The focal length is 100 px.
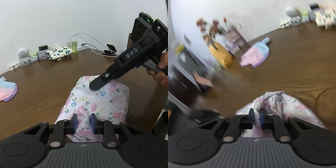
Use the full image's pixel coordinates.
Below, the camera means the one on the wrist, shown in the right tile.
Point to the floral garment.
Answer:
[289, 106]

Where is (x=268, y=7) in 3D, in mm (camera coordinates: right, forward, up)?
(108, 536, 570)

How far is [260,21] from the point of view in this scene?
2.278 feet

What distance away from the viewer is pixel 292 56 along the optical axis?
0.993 ft

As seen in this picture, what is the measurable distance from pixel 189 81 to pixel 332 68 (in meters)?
3.996

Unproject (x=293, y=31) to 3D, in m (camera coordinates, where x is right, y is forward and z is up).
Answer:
(0.222, 0.434, 0.289)

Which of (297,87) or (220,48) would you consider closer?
(297,87)

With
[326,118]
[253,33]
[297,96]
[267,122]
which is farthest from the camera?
[253,33]

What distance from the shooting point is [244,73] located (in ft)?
1.511

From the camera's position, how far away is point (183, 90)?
9.711 feet

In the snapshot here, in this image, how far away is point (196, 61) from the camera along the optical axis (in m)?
2.809

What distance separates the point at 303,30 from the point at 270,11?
36.3 centimetres

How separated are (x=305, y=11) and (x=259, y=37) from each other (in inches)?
18.54

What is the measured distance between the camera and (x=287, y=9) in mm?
433

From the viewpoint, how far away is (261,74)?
352 mm

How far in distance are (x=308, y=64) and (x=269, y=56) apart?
212 millimetres

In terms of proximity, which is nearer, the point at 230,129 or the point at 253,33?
the point at 230,129

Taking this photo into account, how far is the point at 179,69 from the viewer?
109.64 inches
